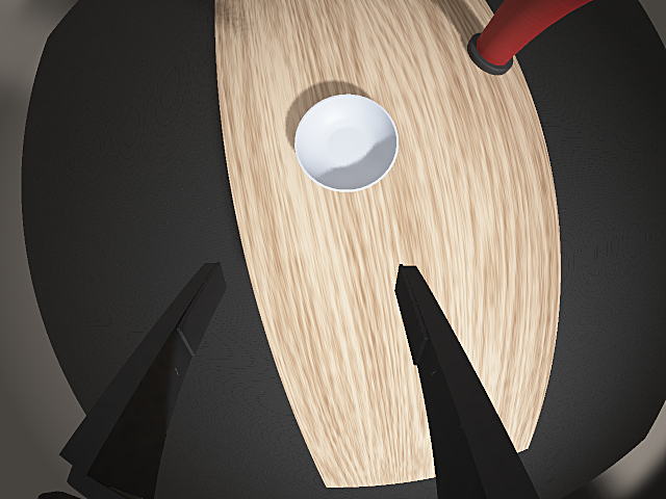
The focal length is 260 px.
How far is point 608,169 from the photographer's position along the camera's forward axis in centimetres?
98.1

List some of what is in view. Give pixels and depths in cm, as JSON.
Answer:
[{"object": "bowl", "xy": [347, 142], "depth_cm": 38.2}]

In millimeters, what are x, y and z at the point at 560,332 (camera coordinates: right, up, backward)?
(1479, -538, -1181)

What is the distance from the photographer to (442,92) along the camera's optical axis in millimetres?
353

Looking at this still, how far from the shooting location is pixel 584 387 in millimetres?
1196

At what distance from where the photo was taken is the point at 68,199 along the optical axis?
59.82 inches

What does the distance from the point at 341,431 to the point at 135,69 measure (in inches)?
98.84

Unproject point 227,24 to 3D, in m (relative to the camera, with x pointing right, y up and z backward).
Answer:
(-0.222, 0.474, -0.372)

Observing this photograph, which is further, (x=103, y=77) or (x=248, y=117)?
(x=103, y=77)

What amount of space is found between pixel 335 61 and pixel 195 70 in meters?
1.48

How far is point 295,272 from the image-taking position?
426 mm

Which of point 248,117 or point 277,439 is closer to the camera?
point 248,117

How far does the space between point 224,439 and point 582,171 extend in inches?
127.02

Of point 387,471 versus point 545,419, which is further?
point 545,419

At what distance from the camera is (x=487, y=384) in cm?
41.4

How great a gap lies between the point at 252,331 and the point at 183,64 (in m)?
1.79

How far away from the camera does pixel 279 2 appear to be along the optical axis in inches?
13.92

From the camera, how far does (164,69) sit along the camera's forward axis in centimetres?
124.4
